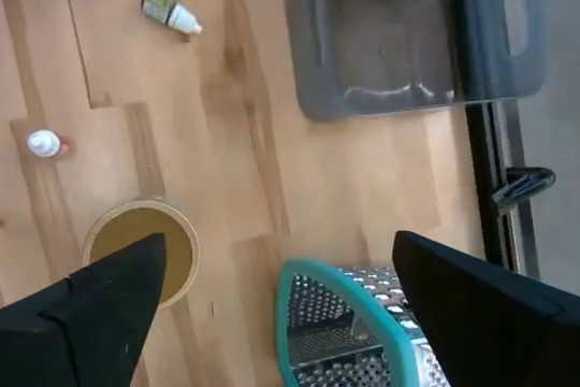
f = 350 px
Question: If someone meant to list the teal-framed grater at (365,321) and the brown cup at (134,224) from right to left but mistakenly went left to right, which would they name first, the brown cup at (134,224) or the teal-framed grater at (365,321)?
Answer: the brown cup

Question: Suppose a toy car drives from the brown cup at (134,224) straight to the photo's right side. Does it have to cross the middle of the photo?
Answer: yes

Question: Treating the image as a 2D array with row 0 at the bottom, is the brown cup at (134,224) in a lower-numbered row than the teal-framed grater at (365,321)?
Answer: no

